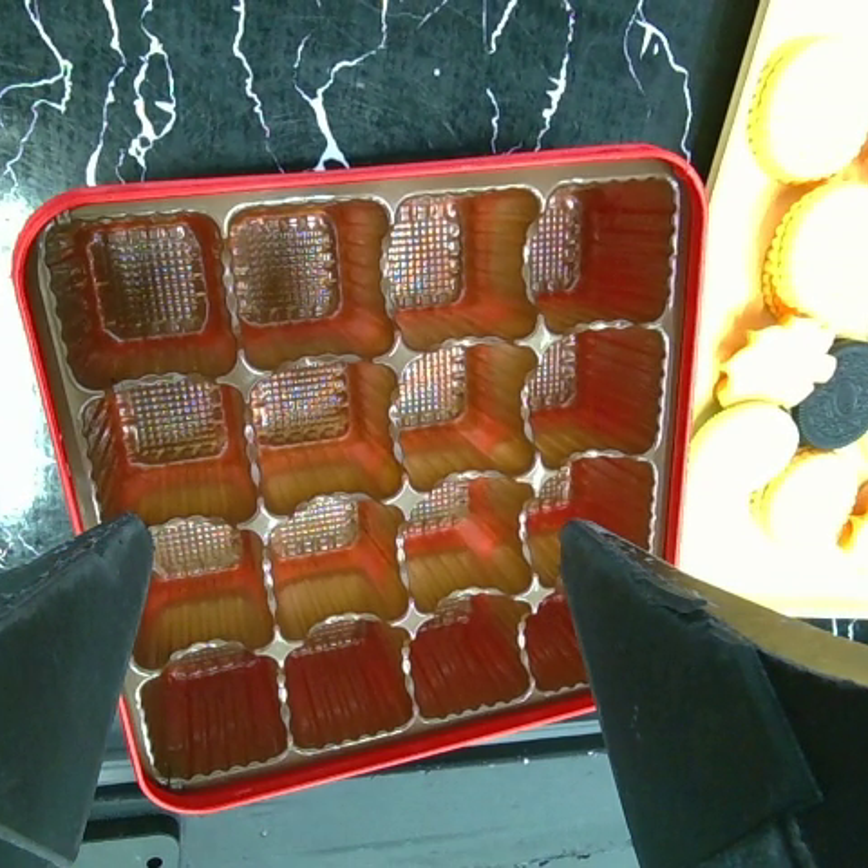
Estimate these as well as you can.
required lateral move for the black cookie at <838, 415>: right
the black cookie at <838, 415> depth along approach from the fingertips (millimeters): 113
